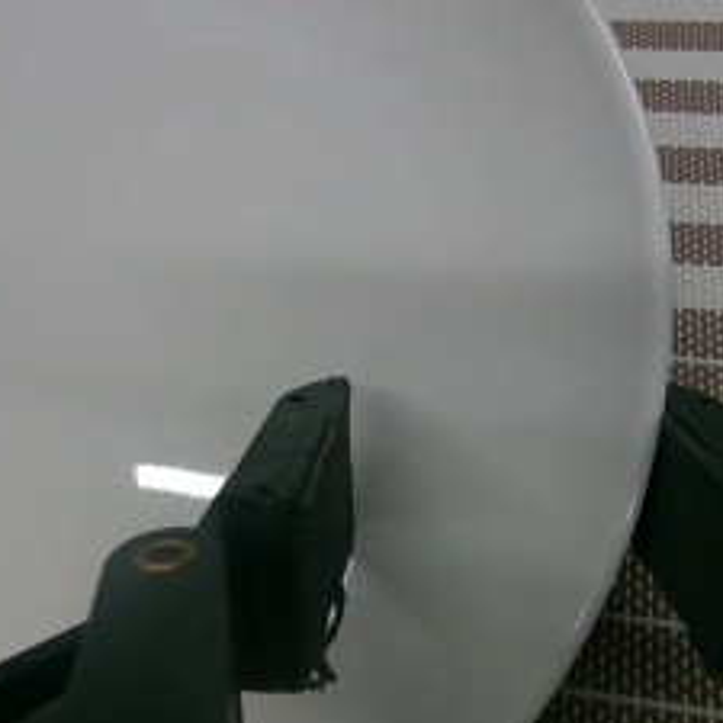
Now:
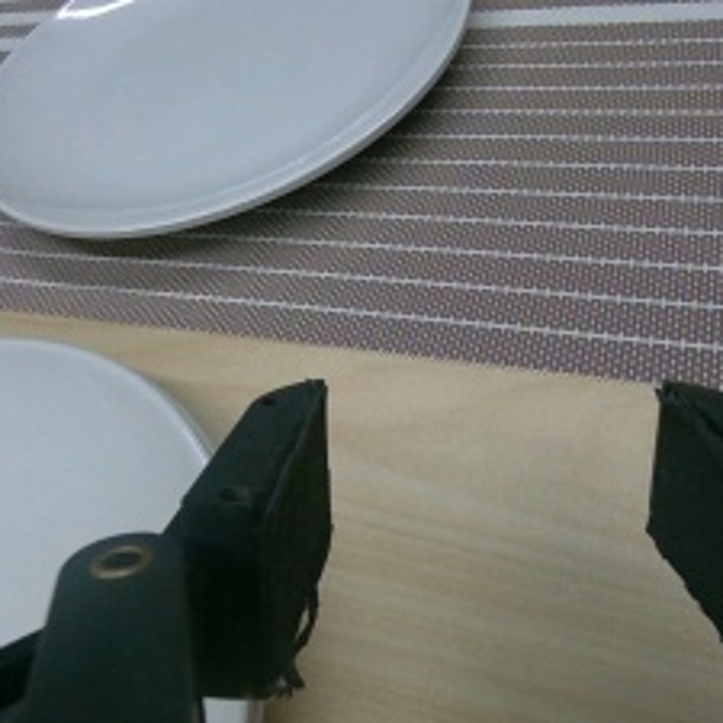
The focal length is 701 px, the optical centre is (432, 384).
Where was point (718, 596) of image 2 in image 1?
on the gripper
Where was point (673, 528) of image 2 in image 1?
on the gripper
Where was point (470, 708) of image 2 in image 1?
out of view
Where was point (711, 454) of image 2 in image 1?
on the gripper
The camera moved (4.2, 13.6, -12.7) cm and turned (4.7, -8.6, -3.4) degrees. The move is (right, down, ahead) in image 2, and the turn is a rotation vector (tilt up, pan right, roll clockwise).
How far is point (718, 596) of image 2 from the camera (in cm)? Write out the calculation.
In image 1: it moves with the camera, so can't triangulate
Depth ≈ 7.9 cm
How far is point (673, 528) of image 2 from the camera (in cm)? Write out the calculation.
In image 1: it moves with the camera, so can't triangulate
Depth ≈ 8.9 cm
